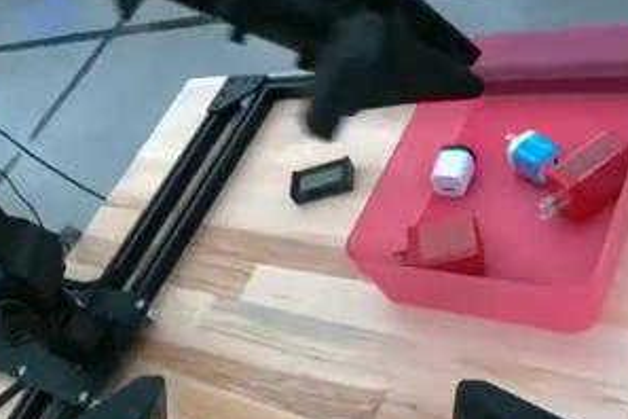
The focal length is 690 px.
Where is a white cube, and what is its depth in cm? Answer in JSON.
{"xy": [451, 172], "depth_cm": 58.4}
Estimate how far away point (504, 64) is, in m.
0.625
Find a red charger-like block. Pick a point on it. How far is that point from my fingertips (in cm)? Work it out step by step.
Where the fingertips would meet: pixel (314, 406), depth ≈ 10.9 cm
Red charger-like block: pixel (442, 242), depth ≈ 54.6 cm
Forward = object depth - fingertip depth = 54.6 - 10.9 = 43.7 cm
Right of the fingertips ≈ 14.5 cm
Down from the fingertips ≈ -5.6 cm
Distance = √(forward² + right² + down²) = √(43.7² + 14.5² + (-5.6)²) = 46.4 cm
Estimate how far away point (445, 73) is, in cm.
37.6
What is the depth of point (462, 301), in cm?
51.7
